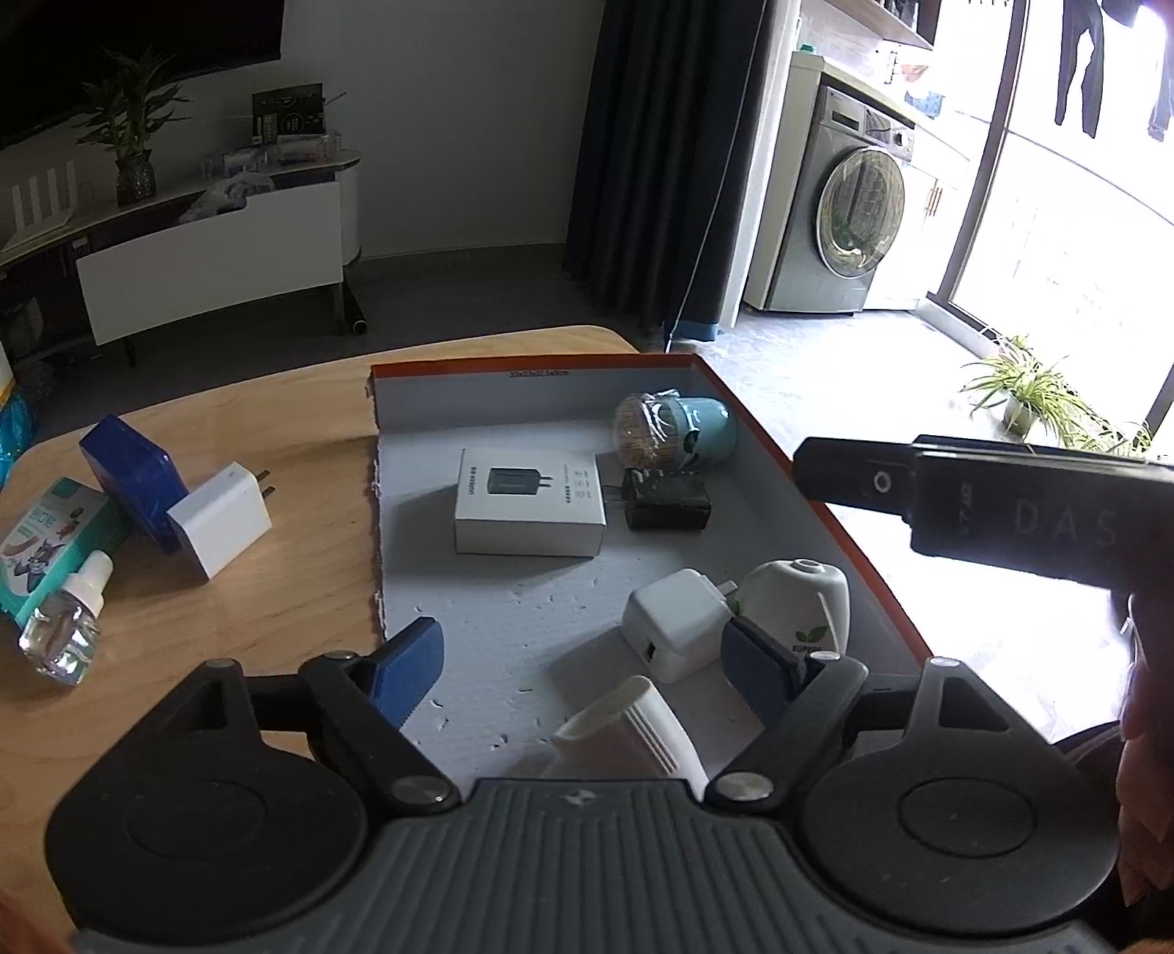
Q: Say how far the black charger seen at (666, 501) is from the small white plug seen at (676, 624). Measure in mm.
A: 88mm
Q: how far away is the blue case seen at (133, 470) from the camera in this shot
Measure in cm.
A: 21.5cm
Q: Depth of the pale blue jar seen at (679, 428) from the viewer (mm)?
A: 320mm
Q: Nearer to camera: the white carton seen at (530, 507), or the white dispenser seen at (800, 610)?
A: the white dispenser
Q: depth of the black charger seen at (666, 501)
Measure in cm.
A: 30.0cm
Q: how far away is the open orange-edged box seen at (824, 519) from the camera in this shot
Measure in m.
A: 0.274m
